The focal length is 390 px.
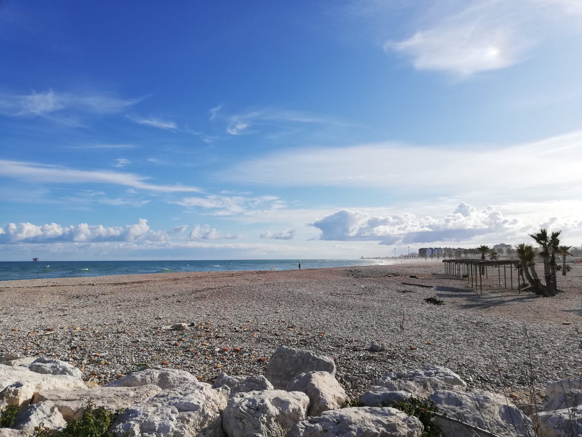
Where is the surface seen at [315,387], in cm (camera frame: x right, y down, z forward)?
(34, 229, 528)

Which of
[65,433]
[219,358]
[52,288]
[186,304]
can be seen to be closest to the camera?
[65,433]

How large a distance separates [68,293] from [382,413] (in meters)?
29.3

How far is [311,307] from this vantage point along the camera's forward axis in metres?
17.6

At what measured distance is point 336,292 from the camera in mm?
24516

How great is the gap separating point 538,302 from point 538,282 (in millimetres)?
4676

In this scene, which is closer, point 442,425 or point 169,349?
point 442,425

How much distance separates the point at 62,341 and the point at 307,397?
346 inches

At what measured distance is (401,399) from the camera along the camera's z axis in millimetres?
4992

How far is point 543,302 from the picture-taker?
22203 mm

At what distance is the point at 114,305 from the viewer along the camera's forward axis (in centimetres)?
1966

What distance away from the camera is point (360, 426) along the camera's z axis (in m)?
4.05

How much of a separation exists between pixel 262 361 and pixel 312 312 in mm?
7527

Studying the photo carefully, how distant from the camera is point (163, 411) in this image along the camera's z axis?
4488 mm

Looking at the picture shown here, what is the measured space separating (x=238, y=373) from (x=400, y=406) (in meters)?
4.33

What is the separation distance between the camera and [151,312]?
54.0 ft

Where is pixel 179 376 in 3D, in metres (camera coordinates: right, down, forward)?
(-1.74, 2.47, 6.10)

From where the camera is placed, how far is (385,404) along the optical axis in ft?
16.3

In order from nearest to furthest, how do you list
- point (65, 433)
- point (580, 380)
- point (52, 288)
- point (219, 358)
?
point (65, 433)
point (580, 380)
point (219, 358)
point (52, 288)

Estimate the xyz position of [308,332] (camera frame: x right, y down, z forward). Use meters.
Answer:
(0.53, 3.52, 12.05)

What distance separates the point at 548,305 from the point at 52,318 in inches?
929

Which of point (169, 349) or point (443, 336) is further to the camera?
point (443, 336)

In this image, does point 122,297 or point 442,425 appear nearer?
point 442,425
